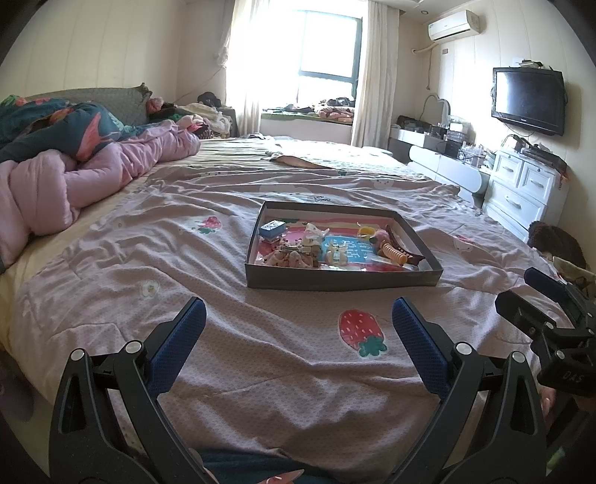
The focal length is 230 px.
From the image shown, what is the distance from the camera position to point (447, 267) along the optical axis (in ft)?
1.198

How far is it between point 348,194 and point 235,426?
0.605m

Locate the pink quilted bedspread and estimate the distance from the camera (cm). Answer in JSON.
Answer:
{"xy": [224, 261], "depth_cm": 33.9}

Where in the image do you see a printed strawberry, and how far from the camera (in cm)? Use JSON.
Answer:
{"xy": [361, 331], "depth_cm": 24.5}

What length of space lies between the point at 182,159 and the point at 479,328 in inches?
51.23

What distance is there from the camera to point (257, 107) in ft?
8.193

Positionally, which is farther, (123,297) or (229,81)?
(229,81)

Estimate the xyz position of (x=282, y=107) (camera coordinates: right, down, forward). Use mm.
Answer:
(-206, -1764, 2778)

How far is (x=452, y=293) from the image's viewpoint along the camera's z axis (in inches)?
11.89

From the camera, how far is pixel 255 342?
210mm

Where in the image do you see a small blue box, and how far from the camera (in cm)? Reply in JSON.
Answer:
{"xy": [273, 227], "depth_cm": 39.2}

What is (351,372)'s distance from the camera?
0.191 metres

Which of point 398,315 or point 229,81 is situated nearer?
point 398,315

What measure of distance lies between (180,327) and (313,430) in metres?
0.156

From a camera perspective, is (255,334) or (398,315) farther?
(255,334)

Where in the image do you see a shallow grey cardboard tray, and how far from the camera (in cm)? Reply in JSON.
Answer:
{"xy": [343, 277], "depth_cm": 29.7}

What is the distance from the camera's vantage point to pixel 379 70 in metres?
2.208

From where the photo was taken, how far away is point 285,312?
26.9 cm

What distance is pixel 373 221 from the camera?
0.499m

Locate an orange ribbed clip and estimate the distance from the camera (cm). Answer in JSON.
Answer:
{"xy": [396, 253], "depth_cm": 33.5}

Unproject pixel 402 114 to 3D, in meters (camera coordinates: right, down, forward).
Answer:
(1.441, -1.674, 2.572)

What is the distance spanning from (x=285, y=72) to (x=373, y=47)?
1283 millimetres
